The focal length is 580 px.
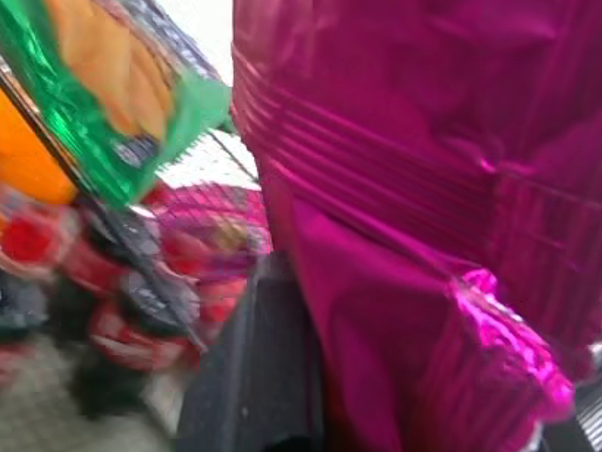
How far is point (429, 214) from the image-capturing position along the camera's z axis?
0.06m

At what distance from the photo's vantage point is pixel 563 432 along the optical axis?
0.06m

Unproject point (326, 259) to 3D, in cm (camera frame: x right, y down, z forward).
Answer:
(0.3, 0.4, 6.4)

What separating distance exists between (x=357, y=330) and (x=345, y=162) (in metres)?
0.02

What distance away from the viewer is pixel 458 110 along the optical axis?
6.1 cm

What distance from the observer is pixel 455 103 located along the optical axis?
2.42 inches

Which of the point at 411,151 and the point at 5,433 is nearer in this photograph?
the point at 411,151

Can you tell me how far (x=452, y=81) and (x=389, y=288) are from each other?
0.90 inches

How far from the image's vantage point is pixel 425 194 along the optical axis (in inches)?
2.48

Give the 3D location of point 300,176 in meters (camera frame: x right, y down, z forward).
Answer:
(0.000, -0.006, 0.069)

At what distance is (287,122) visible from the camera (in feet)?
0.23

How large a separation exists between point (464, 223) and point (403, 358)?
0.02m

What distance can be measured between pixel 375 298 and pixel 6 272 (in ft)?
0.97

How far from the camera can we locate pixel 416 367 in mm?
61

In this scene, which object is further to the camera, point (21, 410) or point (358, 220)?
point (21, 410)

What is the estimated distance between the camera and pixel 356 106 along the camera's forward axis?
65 millimetres

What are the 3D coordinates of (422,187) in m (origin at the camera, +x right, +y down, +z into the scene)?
(0.013, -0.004, 0.063)

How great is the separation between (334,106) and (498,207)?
0.02 m

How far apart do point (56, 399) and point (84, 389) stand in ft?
0.07

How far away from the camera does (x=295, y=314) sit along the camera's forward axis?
0.07 m
